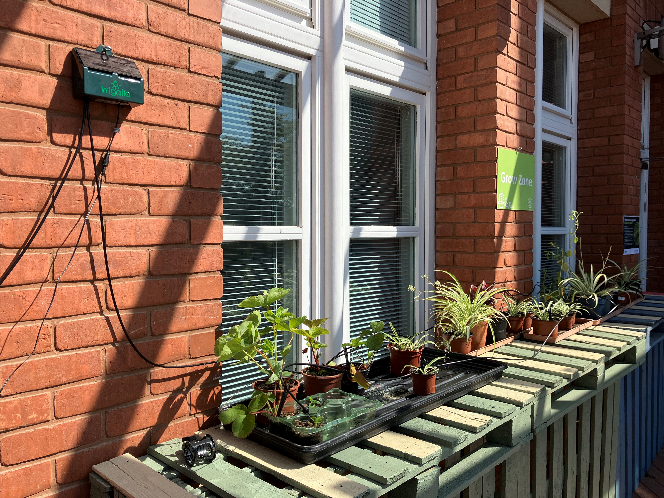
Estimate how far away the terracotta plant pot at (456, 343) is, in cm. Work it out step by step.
Opposite edges: (436, 341), (471, 342)
True size ≈ 16.9 cm
Size in pixels = √((471 - 436)² + (342 - 341)²) = 35 px
Focal length ≈ 500 px
Distance = focal length · true size / size in pixels = 500 · 16.9 / 35 = 241.4 cm
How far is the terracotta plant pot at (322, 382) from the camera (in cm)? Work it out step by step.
Opposite edges: (302, 374), (343, 374)
True size ≈ 13.8 cm
Size in pixels = 343 - 302 = 41 px
Distance = focal length · true size / size in pixels = 500 · 13.8 / 41 = 168.3 cm
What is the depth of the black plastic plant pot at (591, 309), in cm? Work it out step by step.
Opposite edges: (577, 302), (610, 302)
True size ≈ 20.6 cm
Size in pixels = 610 - 577 = 33 px
Distance = focal length · true size / size in pixels = 500 · 20.6 / 33 = 312.1 cm
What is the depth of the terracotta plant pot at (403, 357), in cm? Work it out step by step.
Opposite edges: (387, 347), (423, 347)
True size ≈ 14.4 cm
Size in pixels = 423 - 387 = 36 px
Distance = focal length · true size / size in pixels = 500 · 14.4 / 36 = 200.0 cm
